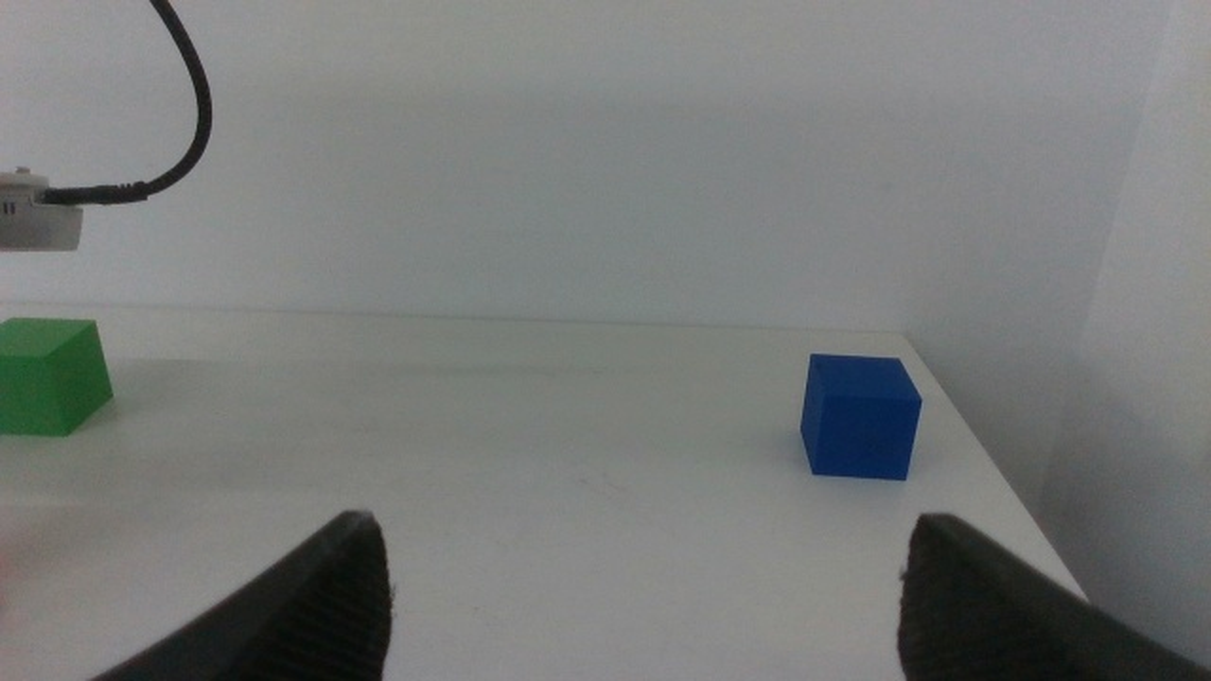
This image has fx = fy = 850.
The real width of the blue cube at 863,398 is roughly 6.2 centimeters.
